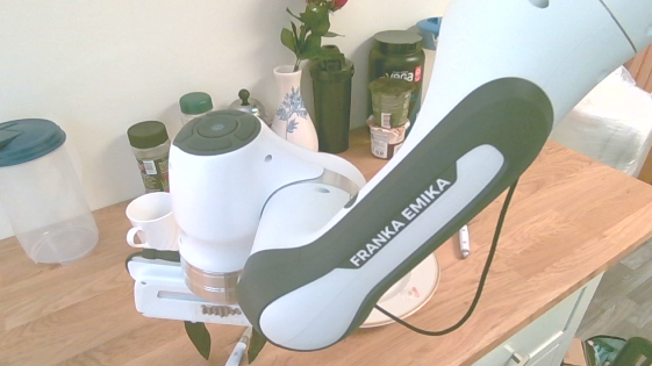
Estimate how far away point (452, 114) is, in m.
0.25
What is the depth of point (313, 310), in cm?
31.0
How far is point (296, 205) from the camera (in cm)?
35.7
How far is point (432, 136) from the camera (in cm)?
25.6
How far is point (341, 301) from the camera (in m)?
0.31
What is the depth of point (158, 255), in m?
0.47
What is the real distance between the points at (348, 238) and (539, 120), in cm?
12.8
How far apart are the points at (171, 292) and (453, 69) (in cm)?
36.9
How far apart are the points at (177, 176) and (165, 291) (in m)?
0.17
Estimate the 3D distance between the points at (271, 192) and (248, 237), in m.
0.05
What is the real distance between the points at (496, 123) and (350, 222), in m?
0.10
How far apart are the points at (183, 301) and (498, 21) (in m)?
0.40
